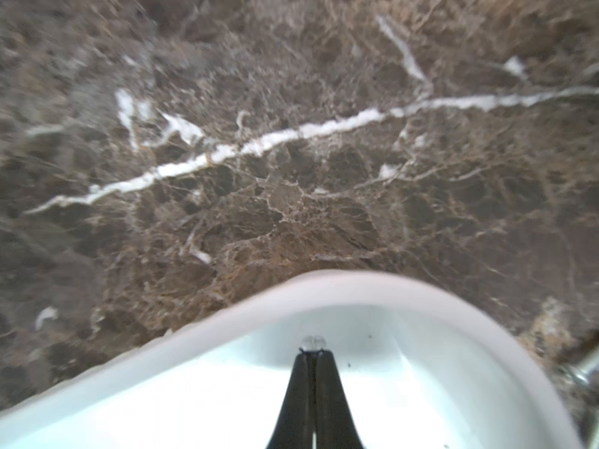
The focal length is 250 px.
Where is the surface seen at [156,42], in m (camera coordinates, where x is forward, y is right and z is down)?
(0.120, -0.066, -0.079)

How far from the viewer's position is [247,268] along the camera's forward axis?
0.12 m

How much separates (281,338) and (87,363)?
0.312 ft

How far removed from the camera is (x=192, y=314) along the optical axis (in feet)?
0.40

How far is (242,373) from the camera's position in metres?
0.12

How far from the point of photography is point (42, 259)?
0.13 m

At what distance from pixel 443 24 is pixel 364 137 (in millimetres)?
59

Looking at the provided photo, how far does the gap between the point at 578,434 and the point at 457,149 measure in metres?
0.14

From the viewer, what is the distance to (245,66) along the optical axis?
0.386 feet

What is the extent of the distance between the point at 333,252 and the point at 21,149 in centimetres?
15.5

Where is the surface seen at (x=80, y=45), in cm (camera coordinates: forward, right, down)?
(12.2, -10.2, -7.8)

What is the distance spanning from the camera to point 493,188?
0.366 feet

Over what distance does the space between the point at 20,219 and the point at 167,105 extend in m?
0.09

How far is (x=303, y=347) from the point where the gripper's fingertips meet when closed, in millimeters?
21

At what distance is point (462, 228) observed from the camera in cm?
11.3

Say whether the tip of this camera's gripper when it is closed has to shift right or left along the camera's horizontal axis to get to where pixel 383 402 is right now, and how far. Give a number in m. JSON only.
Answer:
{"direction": "right", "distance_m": 0.034}

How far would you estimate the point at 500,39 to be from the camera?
0.11 meters

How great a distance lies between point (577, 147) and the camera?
0.11 meters

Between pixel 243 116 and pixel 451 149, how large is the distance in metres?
0.10

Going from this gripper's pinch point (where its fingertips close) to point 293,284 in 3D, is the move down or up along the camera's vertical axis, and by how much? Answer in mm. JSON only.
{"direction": "up", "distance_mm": 25}

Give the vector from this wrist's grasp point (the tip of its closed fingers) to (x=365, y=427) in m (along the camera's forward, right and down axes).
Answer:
(0.020, 0.026, 0.036)

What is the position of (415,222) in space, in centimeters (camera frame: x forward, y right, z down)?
(11.4, 5.3, -0.1)
